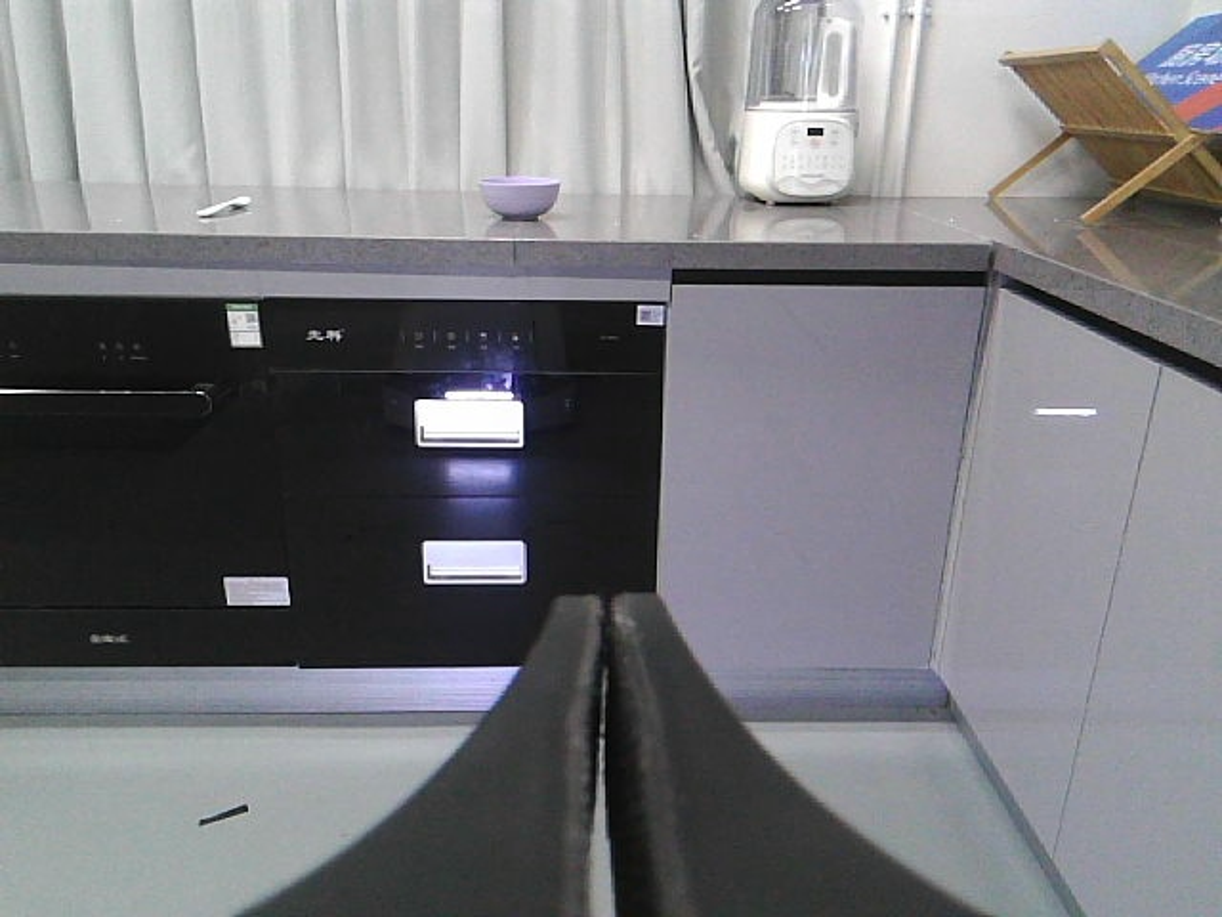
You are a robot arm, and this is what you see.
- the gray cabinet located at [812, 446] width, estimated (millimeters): 455
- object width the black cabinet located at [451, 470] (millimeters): 561
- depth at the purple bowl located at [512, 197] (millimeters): 1475
